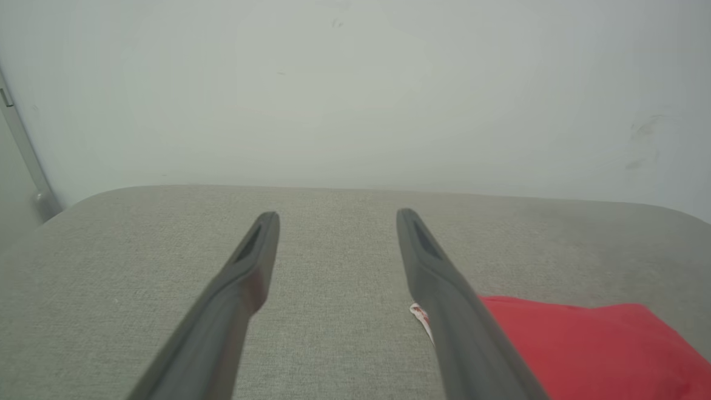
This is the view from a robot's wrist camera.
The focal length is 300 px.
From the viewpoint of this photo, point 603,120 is 66.3 centimetres away.
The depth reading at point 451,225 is 40.6 centimetres.
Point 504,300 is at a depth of 28.8 centimetres.
